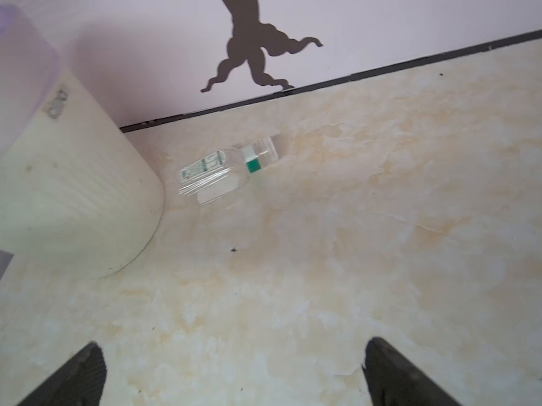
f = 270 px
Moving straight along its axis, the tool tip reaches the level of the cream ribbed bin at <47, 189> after 221 mm.
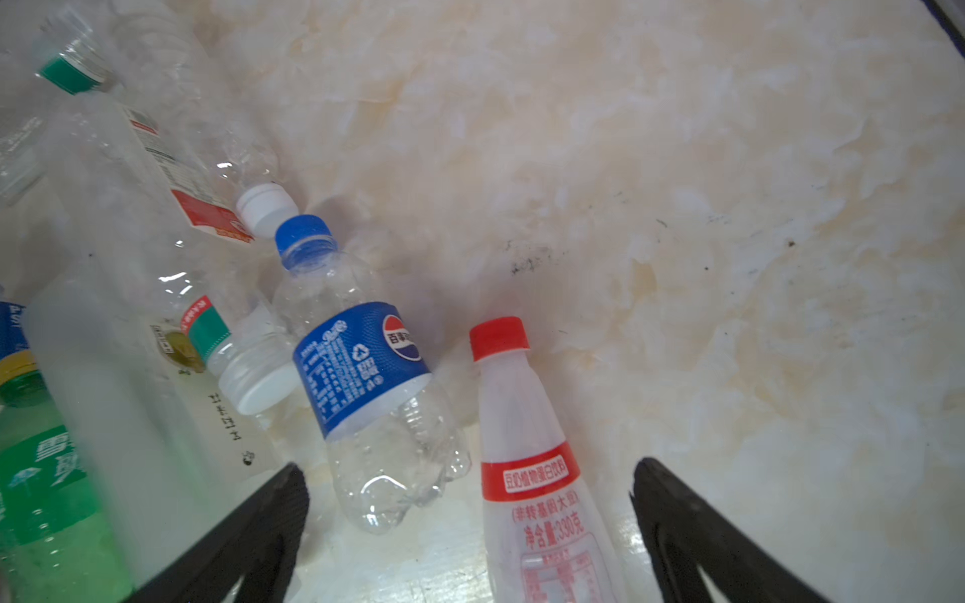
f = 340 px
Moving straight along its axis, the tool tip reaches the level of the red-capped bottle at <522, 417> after 53 mm.
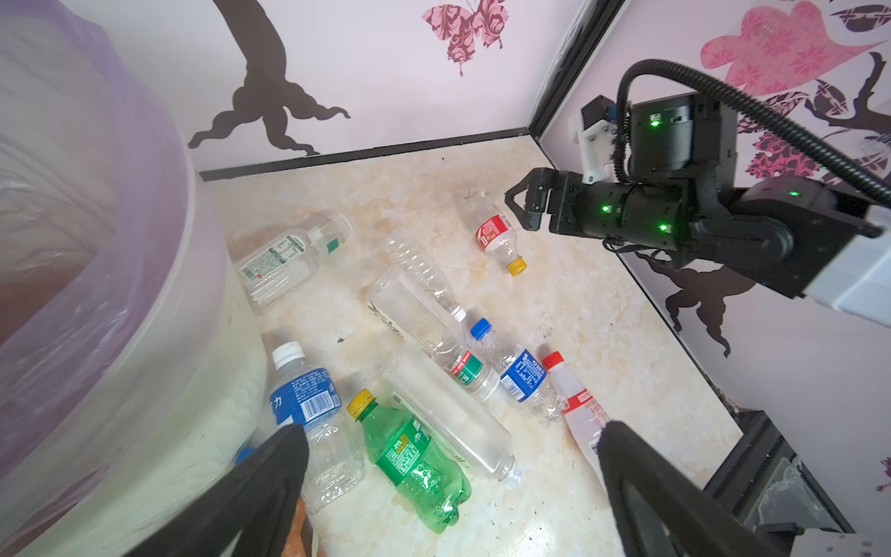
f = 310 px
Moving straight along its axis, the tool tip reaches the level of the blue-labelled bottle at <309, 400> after 170 mm.
